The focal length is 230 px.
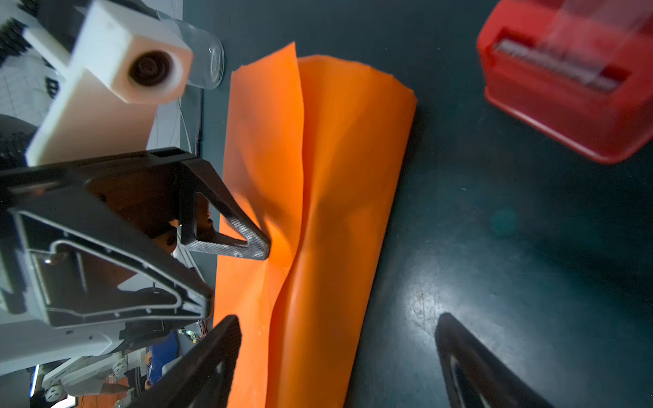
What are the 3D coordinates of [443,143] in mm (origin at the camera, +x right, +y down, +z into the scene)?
(74, -35, 147)

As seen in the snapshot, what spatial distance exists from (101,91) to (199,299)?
0.11m

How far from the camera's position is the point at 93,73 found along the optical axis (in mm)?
103

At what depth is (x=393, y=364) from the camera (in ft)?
0.57

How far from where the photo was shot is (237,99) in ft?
0.55

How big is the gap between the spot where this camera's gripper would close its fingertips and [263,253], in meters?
0.08

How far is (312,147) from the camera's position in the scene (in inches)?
5.00

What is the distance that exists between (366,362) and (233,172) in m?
0.18

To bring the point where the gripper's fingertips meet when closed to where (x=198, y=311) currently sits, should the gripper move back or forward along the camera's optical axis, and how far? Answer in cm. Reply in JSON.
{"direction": "forward", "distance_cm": 2.3}

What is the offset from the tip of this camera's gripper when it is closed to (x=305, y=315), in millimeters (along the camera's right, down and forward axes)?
(-16, 17, 51)

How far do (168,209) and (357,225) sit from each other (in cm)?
13.1

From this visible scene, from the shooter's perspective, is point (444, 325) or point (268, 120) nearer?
point (444, 325)

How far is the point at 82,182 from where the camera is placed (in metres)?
0.11

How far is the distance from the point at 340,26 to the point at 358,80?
124 millimetres

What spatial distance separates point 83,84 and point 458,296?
22.3 cm

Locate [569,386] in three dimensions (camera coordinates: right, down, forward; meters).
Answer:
(0.115, 0.083, 0.110)

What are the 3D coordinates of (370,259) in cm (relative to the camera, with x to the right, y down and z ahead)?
(3.1, 4.0, 16.7)

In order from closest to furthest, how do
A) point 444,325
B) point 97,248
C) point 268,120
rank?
point 444,325 < point 97,248 < point 268,120

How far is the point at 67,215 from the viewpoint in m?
0.10

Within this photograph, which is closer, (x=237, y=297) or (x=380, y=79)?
(x=380, y=79)

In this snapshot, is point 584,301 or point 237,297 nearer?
point 584,301

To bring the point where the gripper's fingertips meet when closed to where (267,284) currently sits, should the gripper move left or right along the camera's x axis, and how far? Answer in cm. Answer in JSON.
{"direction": "left", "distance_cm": 4.3}

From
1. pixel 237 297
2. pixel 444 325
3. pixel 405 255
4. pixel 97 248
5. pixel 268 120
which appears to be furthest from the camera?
pixel 237 297

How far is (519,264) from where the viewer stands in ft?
0.40

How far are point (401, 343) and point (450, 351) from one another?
0.11 metres

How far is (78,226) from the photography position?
10.0cm

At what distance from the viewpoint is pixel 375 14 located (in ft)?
0.60
